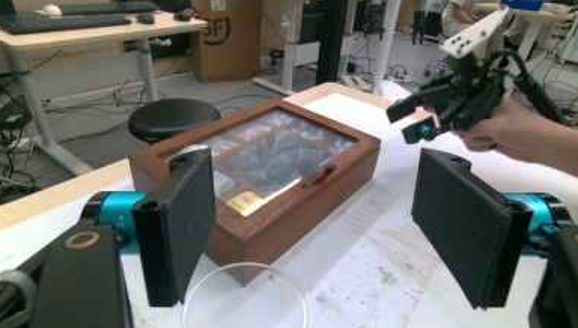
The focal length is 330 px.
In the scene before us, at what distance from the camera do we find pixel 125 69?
176.3 centimetres

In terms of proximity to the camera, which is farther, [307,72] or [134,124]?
[307,72]

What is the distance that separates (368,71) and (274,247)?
307.4 cm

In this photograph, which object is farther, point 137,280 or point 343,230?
point 343,230

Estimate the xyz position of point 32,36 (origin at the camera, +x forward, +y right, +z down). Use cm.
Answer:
(117.2, -93.8, -46.5)

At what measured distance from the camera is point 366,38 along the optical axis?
3307 mm

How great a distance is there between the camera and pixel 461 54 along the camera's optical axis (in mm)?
375

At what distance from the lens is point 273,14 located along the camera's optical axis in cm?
291.0

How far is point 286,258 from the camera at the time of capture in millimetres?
337

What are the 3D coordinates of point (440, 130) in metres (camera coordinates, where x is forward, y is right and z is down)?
(0.400, 0.185, -0.041)

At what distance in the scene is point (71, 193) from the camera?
0.405 meters

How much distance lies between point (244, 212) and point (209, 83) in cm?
262.9

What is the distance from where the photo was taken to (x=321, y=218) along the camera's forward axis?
0.384 m

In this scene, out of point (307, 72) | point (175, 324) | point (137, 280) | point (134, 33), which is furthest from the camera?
point (307, 72)

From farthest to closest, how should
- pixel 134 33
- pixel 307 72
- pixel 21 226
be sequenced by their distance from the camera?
pixel 307 72, pixel 134 33, pixel 21 226

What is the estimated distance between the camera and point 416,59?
11.697 ft

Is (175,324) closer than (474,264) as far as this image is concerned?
No

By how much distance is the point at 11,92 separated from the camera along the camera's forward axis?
222.0cm

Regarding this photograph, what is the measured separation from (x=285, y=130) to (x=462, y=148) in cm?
34.2

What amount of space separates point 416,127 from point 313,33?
252.0cm

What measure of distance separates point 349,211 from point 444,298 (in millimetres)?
141

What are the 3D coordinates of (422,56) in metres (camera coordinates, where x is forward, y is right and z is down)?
(3.729, 1.520, -1.228)

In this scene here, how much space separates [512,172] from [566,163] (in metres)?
0.155
